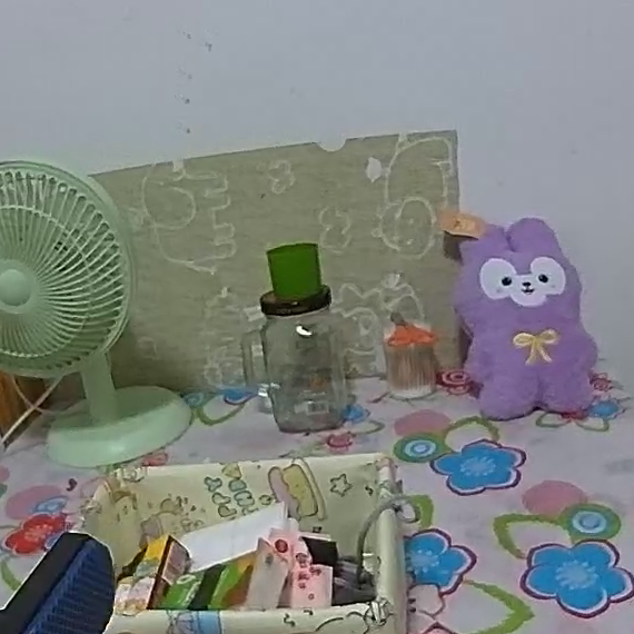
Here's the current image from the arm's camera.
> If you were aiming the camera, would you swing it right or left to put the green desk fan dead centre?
left
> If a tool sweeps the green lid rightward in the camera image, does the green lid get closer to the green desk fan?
no
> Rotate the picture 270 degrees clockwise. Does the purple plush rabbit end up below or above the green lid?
above
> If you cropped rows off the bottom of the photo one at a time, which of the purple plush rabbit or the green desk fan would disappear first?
the purple plush rabbit
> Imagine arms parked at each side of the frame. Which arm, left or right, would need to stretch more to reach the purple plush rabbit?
left
